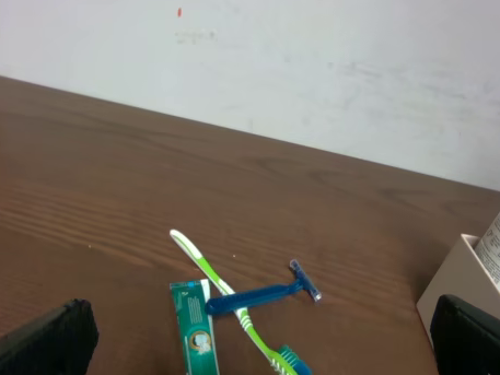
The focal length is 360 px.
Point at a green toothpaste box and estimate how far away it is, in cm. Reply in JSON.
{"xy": [190, 293], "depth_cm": 29.1}
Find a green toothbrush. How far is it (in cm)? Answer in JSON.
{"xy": [282, 359], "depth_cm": 26.0}
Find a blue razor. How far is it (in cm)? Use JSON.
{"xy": [224, 304], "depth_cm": 28.5}
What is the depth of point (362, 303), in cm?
33.5
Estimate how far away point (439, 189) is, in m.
0.58
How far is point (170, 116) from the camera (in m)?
0.62
